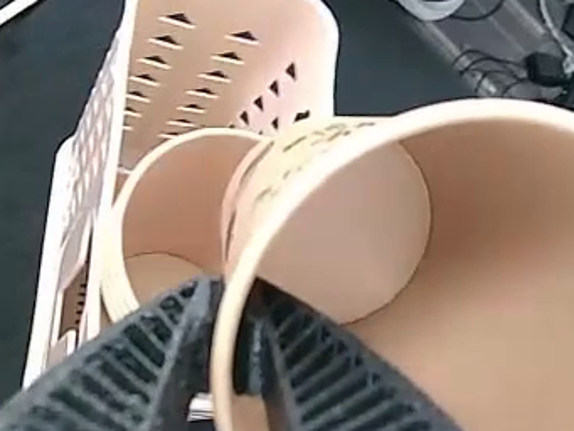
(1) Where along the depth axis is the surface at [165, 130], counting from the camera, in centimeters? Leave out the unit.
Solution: 35.4
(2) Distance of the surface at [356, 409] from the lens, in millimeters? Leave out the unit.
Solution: 99
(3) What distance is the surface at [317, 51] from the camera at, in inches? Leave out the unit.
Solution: 10.5
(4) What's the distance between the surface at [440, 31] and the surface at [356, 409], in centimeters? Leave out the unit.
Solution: 130.9
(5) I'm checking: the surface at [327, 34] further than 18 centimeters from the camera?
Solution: yes
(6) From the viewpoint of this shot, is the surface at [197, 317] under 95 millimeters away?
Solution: no
